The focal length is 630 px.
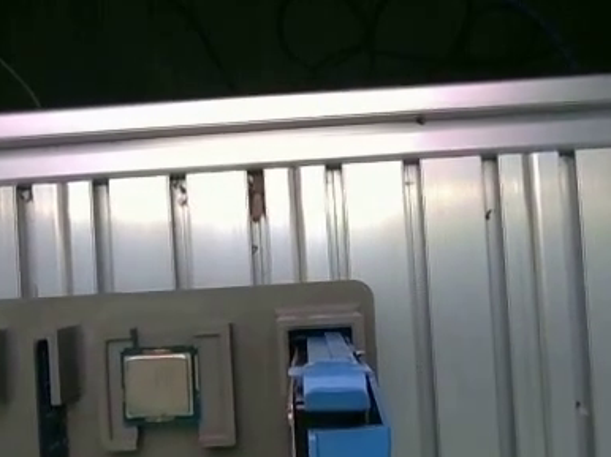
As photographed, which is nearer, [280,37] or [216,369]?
[216,369]

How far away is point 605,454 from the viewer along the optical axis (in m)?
0.31

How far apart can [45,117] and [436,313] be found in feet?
0.74

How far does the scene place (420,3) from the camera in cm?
117.8

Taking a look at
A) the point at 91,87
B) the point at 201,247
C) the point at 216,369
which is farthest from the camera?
the point at 91,87

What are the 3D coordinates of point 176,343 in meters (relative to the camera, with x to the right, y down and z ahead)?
(-0.063, 0.057, 0.303)

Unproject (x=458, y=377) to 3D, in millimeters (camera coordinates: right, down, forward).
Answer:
(77, 75, 315)

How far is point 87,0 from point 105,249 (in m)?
1.01

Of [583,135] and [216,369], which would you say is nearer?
[216,369]

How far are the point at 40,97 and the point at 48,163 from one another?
3.100 ft

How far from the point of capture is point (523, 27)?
1.18 metres

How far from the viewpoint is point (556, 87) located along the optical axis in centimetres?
32.4

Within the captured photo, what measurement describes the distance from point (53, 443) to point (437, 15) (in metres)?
1.08

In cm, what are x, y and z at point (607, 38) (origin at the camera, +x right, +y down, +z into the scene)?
(55.7, -35.1, 117.5)

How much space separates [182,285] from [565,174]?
0.671 feet

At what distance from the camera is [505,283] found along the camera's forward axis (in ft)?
1.05

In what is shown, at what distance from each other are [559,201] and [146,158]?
0.21 metres

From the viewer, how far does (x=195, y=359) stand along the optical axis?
296 mm

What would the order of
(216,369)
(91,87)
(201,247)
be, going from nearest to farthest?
(216,369), (201,247), (91,87)

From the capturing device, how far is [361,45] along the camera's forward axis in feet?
3.85

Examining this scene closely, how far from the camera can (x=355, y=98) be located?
0.32 meters

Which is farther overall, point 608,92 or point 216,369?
point 608,92

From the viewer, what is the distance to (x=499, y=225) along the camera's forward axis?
325mm
